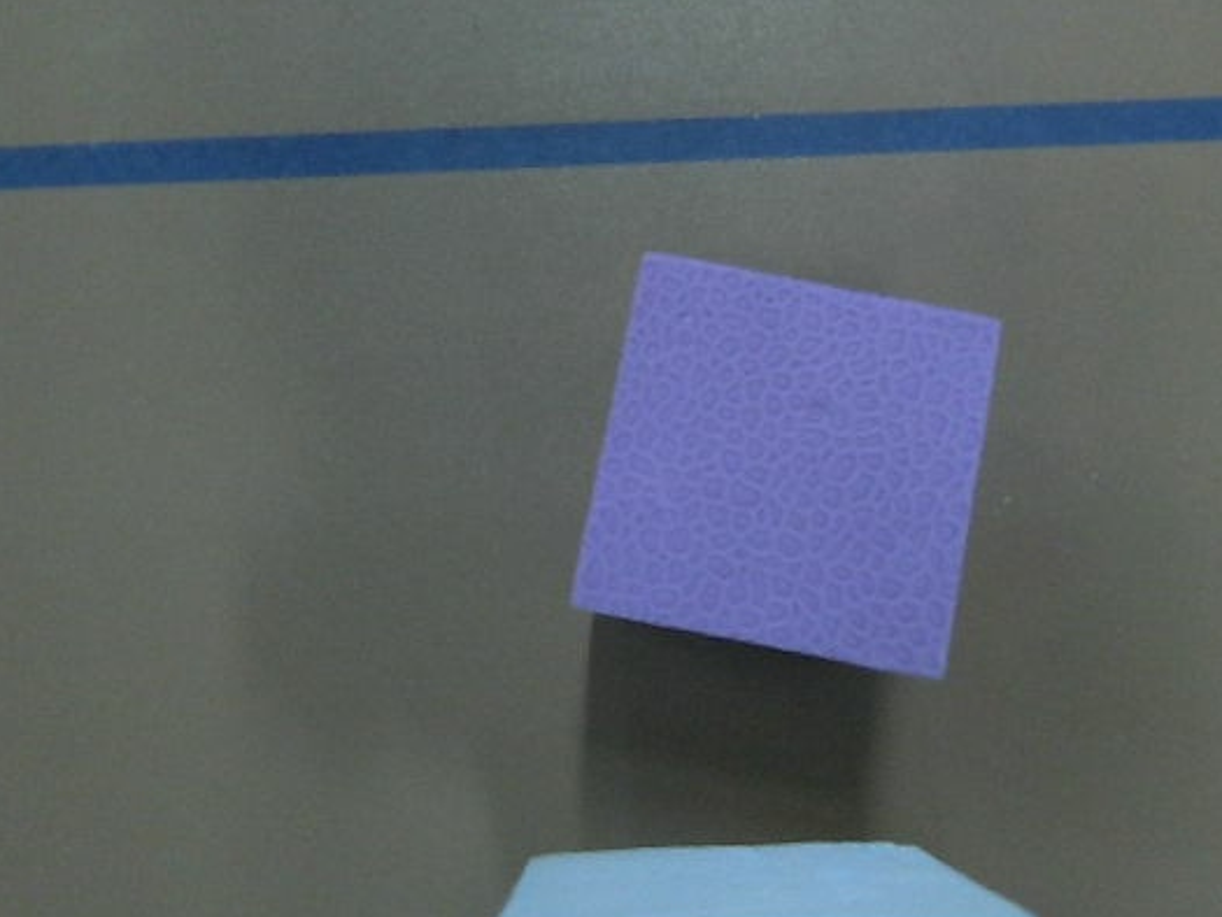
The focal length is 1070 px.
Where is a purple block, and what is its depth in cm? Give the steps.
Position in the image: (783, 506)
Edge pixels: (609, 429), (970, 500)
Size in pixels = √((970 − 609)² + (500 − 429)²) = 368 px
True size ≈ 6.1 cm
Depth = focal length × true size ÷ size in pixels = 1070 × 6.1 ÷ 368 = 17.7 cm
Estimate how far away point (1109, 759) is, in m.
0.231
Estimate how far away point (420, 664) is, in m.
0.233
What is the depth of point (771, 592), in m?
0.174
